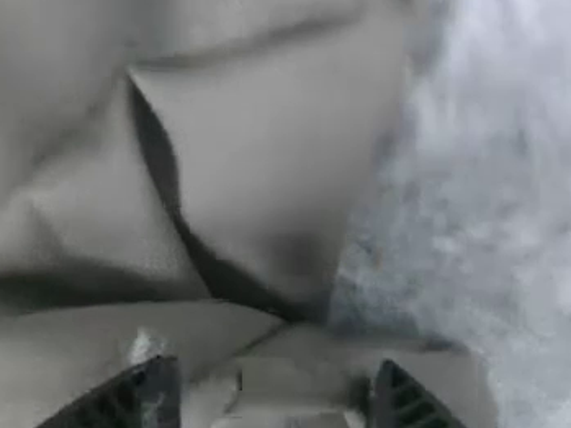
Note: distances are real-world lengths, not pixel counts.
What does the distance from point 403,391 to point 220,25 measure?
72 millimetres

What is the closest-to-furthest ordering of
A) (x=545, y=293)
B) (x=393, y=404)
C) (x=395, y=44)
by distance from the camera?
1. (x=393, y=404)
2. (x=395, y=44)
3. (x=545, y=293)

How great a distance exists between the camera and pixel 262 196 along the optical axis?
146 millimetres

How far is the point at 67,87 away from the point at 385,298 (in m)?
0.083

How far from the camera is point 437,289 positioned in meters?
0.167

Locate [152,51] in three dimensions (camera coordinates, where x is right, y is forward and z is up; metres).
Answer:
(-0.025, 0.140, 0.031)

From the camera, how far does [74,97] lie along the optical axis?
147mm

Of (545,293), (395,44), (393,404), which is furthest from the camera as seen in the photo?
(545,293)

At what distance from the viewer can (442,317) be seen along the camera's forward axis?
0.561ft

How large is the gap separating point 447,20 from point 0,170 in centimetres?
9.3

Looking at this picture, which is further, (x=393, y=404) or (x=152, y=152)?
(x=152, y=152)

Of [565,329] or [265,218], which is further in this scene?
[565,329]

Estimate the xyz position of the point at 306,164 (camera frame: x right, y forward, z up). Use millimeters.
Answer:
(4, 147, 10)

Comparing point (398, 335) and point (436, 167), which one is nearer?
point (436, 167)

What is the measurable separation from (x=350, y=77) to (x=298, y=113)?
0.038 ft

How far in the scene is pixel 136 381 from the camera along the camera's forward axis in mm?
119

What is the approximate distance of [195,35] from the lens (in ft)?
0.452

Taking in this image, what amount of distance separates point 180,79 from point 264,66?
1.5 cm

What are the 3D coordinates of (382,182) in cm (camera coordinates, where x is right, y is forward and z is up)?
(2.0, 15.3, 0.6)

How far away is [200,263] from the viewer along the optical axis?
154 millimetres

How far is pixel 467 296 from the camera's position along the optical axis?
0.550 feet

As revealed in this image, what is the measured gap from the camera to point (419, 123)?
5.76 inches
